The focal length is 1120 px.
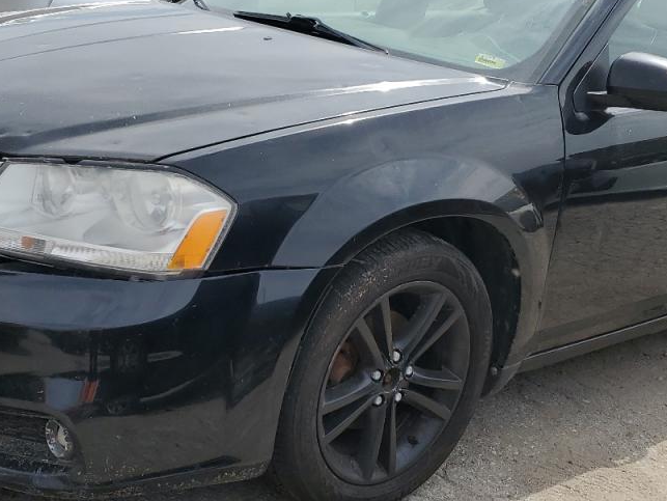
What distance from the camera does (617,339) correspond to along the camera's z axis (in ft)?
12.0

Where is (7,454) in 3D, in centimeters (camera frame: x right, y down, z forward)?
(-70, 44, 238)

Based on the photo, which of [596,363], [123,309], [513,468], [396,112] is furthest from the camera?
[596,363]

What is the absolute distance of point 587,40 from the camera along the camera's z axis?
320 cm

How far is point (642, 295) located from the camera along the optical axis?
358 centimetres

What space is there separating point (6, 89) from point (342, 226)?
0.87m

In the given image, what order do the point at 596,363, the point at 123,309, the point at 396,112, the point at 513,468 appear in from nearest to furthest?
1. the point at 123,309
2. the point at 396,112
3. the point at 513,468
4. the point at 596,363

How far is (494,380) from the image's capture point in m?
3.20

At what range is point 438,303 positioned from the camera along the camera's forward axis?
2.85m

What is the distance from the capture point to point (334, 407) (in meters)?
2.68

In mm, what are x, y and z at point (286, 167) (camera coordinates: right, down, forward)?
(-104, -183, 2477)

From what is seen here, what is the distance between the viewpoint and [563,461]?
344 cm

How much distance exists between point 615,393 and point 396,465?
138 centimetres

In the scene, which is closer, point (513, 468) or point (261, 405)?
point (261, 405)

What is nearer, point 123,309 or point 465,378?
point 123,309

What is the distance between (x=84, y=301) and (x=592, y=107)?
161cm

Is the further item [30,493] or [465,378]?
[465,378]

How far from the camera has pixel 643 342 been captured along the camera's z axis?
457cm

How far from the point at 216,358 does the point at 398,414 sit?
0.79m

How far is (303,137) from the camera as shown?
2.54 meters

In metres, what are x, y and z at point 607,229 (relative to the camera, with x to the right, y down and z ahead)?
(0.79, -0.06, 3.28)

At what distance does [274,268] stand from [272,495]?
80 centimetres

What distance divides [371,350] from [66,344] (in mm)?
805
